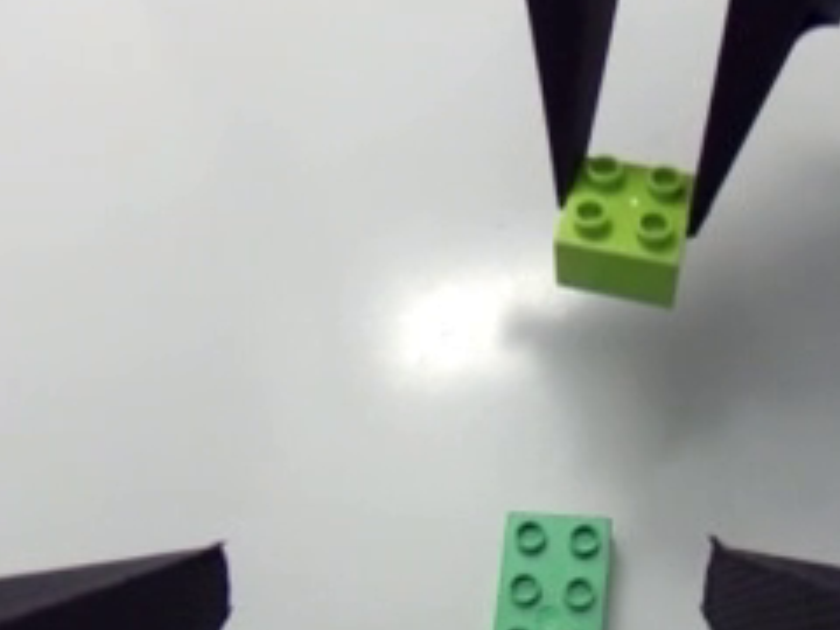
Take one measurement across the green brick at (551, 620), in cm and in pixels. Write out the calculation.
Real span ≈ 3.1 cm
Opposite edges: (494, 615), (602, 626)
Span in pixels = √((602 - 494)² + (626 - 615)²) = 109 px
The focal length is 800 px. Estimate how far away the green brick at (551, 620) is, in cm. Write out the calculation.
Depth = focal length · real span / span in pixels = 800 · 3.1 / 109 = 22.8 cm
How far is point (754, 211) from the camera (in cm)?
29.4
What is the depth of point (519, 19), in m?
0.365
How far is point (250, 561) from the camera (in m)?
0.259
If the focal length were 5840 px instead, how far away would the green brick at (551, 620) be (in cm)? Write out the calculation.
Depth = focal length · real span / span in pixels = 5840 · 3.1 / 109 = 166.1 cm
